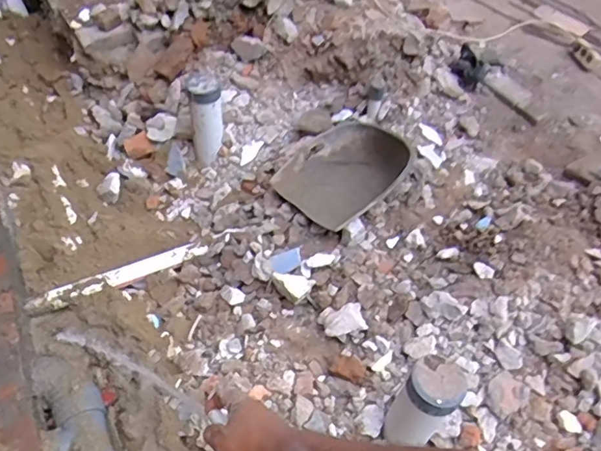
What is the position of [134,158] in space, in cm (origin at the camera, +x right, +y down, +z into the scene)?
(-68.0, -27.2, 212.4)

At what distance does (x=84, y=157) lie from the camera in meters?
2.121

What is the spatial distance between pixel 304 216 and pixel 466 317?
0.588 metres

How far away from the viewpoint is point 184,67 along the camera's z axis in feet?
6.877

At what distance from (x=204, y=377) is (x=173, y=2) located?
1562 mm

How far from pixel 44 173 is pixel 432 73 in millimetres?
1593

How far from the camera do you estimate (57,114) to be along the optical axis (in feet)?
7.530

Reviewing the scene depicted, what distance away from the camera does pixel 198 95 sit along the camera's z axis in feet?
6.054

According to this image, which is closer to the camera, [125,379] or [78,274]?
[125,379]

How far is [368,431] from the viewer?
128.2 centimetres

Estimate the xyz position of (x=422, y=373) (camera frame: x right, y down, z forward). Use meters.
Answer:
(0.262, 0.317, 1.099)

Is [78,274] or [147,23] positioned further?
[147,23]

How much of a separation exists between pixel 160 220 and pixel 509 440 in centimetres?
140.5

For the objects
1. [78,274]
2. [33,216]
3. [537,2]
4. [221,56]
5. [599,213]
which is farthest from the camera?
[537,2]

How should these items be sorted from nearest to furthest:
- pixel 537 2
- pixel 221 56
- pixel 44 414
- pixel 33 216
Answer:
pixel 44 414
pixel 33 216
pixel 221 56
pixel 537 2

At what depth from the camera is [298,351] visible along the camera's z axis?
4.592 feet

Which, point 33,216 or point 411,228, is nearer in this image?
point 411,228

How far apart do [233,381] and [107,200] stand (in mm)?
1014

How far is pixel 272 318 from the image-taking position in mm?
1495

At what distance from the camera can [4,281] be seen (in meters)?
1.548

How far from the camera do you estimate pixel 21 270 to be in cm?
170.8

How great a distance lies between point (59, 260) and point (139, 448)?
74.9 cm

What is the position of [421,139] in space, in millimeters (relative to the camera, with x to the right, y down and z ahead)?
(464, -328, 1957)
